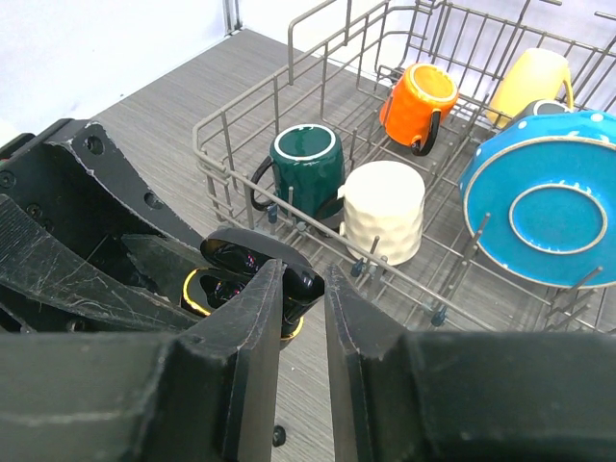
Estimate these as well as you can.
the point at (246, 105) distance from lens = 65 cm
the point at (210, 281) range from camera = 17 cm
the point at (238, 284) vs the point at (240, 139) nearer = the point at (238, 284)
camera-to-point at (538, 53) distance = 52 cm
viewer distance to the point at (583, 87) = 55 cm
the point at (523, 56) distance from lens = 53 cm
